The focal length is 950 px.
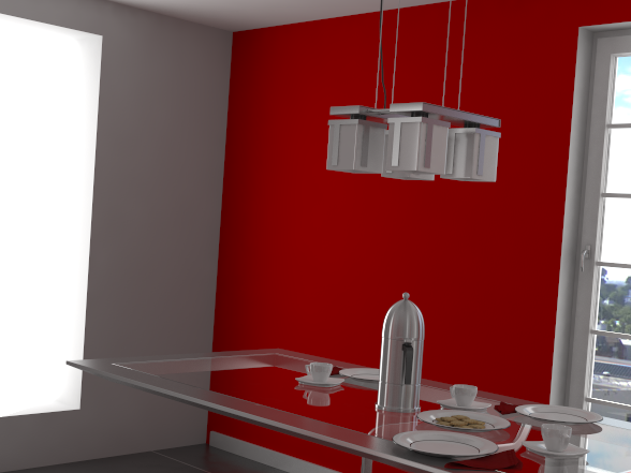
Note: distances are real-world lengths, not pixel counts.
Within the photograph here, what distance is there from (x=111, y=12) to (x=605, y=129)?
2.84 m

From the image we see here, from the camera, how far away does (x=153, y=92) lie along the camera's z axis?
18.6ft

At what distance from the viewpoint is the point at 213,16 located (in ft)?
18.4

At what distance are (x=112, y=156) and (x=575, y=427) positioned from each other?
151 inches

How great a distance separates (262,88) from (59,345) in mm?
1936

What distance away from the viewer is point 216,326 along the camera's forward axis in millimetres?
6039

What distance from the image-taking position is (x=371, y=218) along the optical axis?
510cm

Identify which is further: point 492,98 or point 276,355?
point 492,98

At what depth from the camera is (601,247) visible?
4221 mm

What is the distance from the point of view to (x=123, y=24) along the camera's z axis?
5.51 meters

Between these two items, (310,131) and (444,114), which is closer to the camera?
(444,114)

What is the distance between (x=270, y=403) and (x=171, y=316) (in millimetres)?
3631

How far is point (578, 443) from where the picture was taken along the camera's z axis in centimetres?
204

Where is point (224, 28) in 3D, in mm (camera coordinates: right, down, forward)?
(-554, -1281, 5943)

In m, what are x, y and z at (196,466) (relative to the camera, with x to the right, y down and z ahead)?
(-0.68, 1.32, 5.50)

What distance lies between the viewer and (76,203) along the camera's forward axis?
18.2ft

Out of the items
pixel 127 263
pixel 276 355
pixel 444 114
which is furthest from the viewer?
pixel 127 263

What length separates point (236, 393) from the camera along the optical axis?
2.40m

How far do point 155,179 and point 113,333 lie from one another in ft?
3.05

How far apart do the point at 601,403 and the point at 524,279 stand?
661 millimetres

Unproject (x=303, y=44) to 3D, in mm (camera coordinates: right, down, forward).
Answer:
(-69, -1110, 5550)

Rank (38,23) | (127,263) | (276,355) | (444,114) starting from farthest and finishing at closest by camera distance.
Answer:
(127,263) > (38,23) > (276,355) > (444,114)

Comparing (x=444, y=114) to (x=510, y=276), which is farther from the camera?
(x=510, y=276)
